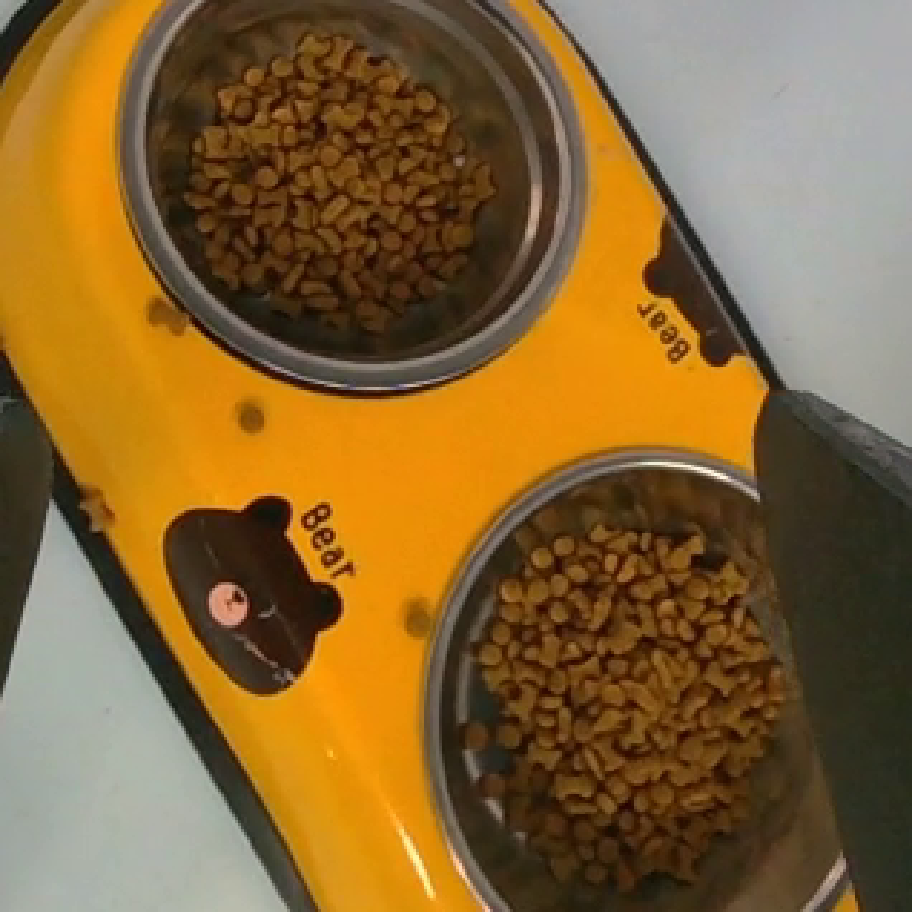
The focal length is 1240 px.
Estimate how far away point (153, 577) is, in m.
0.329
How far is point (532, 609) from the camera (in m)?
0.350
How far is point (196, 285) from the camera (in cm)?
31.9
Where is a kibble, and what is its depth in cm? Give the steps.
Position in the image: (336, 196)
Opposite edges: (211, 125), (468, 253)
Span in pixels = sqrt((468 - 211)**2 + (253 - 125)**2) = 287 px
Actual span ~ 8.5 cm
Depth = focal length * actual span / span in pixels = 1240 * 8.5 / 287 = 36.7 cm
